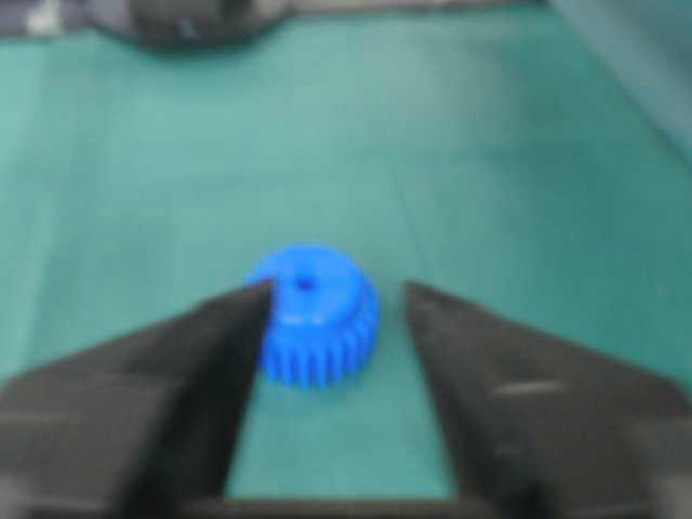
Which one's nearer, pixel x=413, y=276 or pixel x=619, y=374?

The nearer one is pixel x=619, y=374.

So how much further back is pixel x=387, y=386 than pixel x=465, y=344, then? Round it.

Roughly 25 centimetres.

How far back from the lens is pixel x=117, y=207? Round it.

Around 49 centimetres.

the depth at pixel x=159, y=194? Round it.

Pixel x=159, y=194 sits about 50 centimetres away.

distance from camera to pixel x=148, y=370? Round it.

It's about 10 centimetres away.

